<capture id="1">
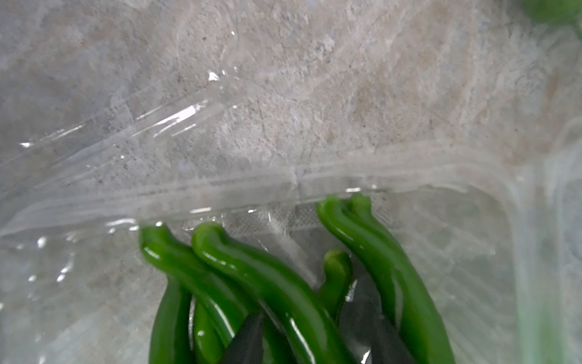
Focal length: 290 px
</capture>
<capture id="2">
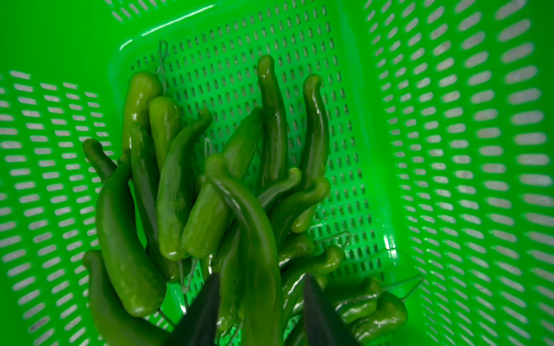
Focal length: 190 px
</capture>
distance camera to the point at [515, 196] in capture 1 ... 116 millimetres
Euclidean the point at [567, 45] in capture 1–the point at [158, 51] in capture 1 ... 171 millimetres
